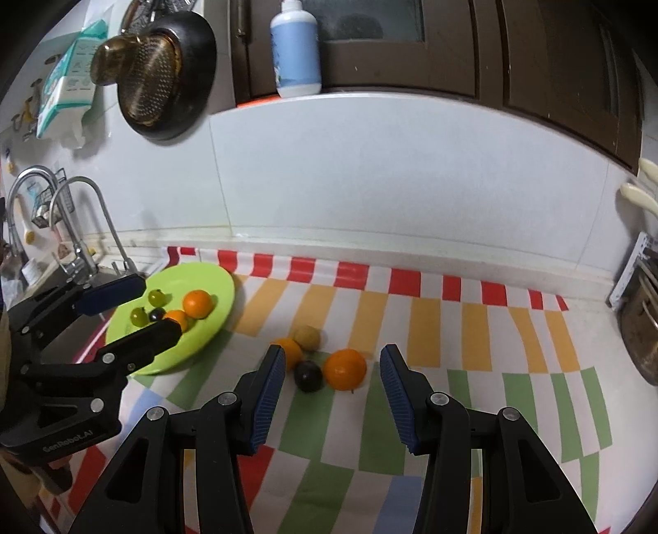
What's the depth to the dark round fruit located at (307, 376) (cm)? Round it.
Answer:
approximately 22 cm
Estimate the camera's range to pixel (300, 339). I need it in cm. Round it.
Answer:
approximately 25 cm
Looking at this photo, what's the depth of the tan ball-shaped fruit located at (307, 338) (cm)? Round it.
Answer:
approximately 25 cm
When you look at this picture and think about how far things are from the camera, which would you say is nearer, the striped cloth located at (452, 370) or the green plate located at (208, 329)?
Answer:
the striped cloth
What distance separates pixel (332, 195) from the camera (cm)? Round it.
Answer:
approximately 32 cm
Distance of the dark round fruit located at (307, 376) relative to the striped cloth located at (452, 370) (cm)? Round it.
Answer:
approximately 15 cm
